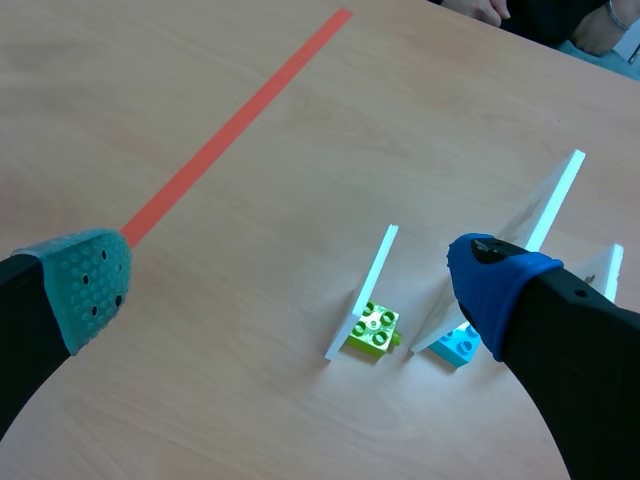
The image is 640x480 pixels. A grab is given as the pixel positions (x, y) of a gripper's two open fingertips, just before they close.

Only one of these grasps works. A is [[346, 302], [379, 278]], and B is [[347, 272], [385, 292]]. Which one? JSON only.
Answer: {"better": "B", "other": "too_narrow"}

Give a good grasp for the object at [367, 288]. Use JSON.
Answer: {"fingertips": [[343, 281], [383, 300]]}

